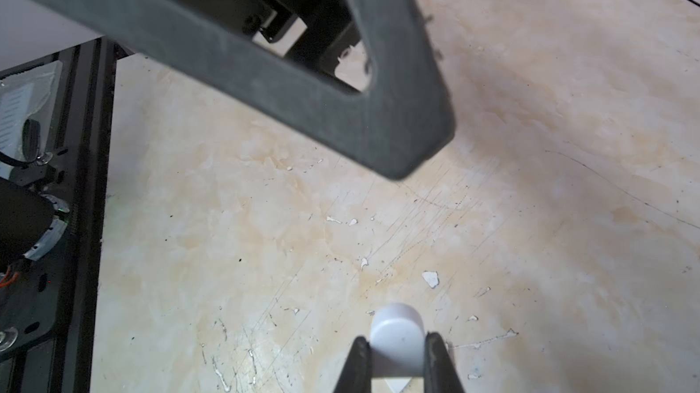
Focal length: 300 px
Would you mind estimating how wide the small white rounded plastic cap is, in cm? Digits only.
1.6

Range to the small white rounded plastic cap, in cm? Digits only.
8.8

